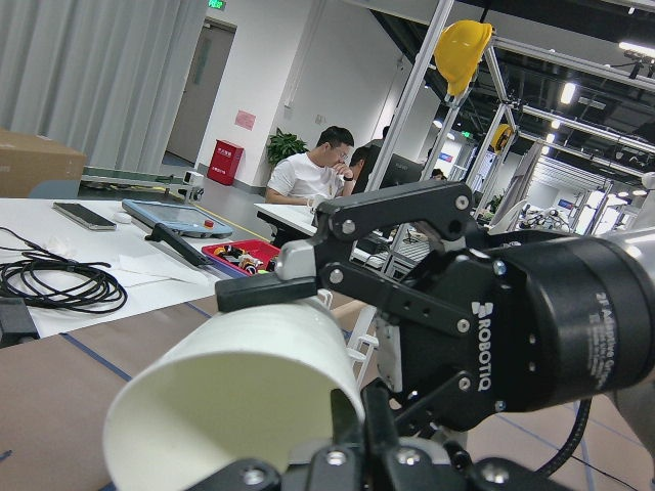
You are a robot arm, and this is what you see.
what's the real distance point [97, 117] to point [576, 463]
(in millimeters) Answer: 4077 mm
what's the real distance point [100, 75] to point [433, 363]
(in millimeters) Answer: 4219 mm
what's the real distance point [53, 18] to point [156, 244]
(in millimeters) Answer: 2953 mm
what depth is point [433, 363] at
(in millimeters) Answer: 200 mm
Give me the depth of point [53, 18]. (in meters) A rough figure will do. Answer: 3.29 m
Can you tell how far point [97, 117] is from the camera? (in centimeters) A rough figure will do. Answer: 385 cm
